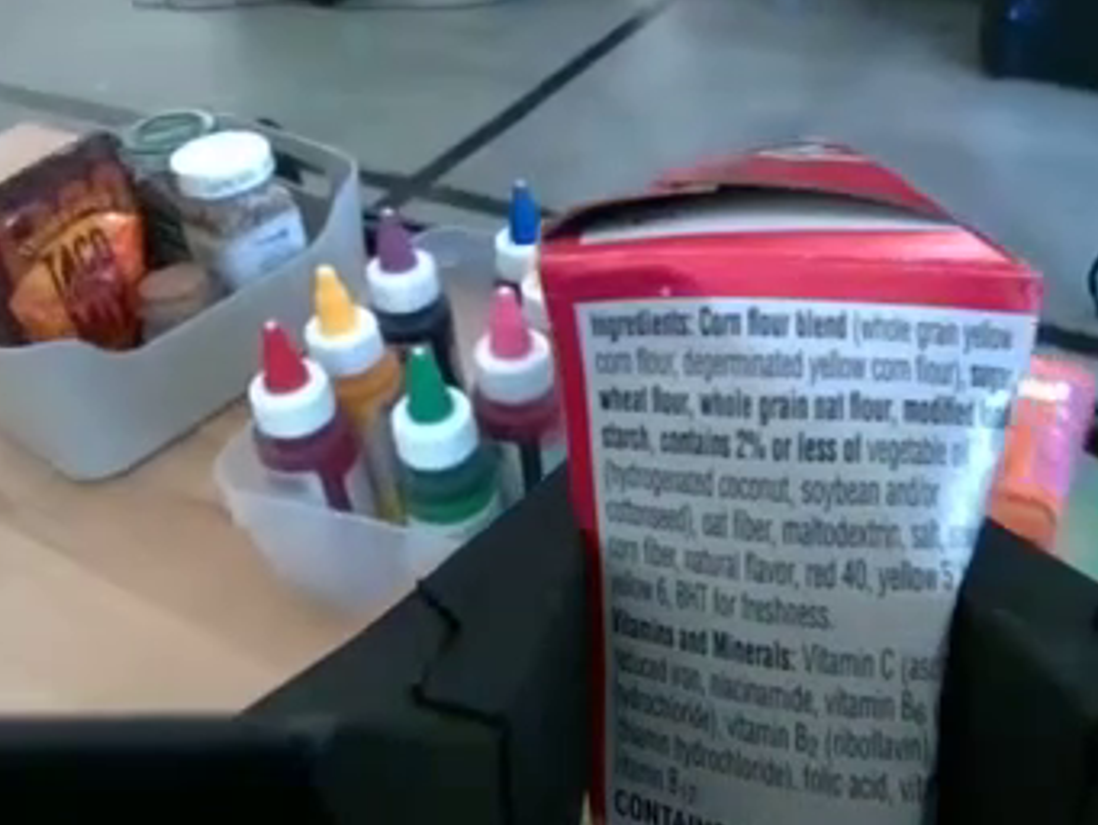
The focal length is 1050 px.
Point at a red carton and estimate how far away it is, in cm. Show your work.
Position in the image: (777, 565)
Endpoints: (581, 533), (980, 533)
Size in pixels = 980 - 581 = 399 px
Real size ≈ 3.1 cm
Depth = focal length · real size / size in pixels = 1050 · 3.1 / 399 = 8.2 cm
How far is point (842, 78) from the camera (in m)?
2.761
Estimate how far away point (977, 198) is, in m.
2.244
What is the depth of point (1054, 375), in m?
0.309
